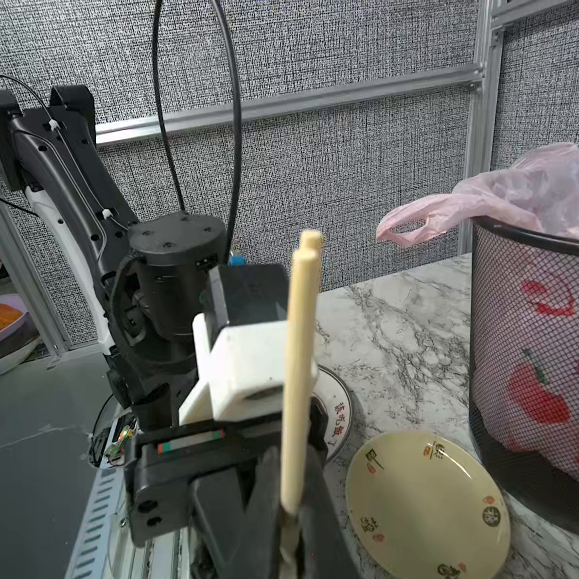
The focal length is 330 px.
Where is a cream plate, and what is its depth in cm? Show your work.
Position in the image: (427, 509)
Endpoints: (348, 507), (505, 507)
Size in the image = 505 − 348 = 157 px
True size ≈ 15.2 cm
Depth = focal length × true size / size in the image = 330 × 15.2 / 157 = 31.9 cm
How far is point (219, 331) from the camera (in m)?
0.12
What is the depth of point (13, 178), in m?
0.34
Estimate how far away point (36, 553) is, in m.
0.36
